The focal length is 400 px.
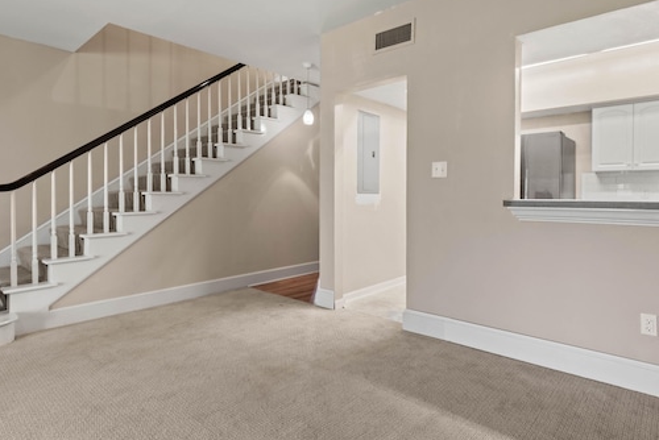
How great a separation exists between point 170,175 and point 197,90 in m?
1.01

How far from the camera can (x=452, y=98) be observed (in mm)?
2855

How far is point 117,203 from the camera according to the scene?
4336 mm

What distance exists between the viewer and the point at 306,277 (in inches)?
213

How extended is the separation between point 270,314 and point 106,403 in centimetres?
170

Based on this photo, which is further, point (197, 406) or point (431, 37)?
point (431, 37)

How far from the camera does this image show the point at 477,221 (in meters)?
2.78

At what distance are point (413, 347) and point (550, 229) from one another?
1237mm

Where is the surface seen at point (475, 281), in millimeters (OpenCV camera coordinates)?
(1042, 433, 2813)

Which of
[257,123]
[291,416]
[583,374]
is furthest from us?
[257,123]

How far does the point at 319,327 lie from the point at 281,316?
0.47 meters

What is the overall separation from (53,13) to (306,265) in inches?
153

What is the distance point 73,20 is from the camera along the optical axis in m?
3.50

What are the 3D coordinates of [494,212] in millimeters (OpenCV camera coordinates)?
(1146, -53, 2696)

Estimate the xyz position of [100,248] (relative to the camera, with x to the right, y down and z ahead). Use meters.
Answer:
(-2.06, 0.25, 3.67)

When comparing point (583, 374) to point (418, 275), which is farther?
point (418, 275)

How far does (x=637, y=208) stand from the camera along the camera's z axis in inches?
82.9

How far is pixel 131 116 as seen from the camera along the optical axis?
4714 mm

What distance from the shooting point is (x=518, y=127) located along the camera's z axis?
258cm

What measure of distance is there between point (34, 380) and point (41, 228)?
2177mm

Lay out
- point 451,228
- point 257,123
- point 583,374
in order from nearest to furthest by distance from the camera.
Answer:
1. point 583,374
2. point 451,228
3. point 257,123

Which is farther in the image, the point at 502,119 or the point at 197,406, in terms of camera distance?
the point at 502,119

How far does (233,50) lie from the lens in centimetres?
426
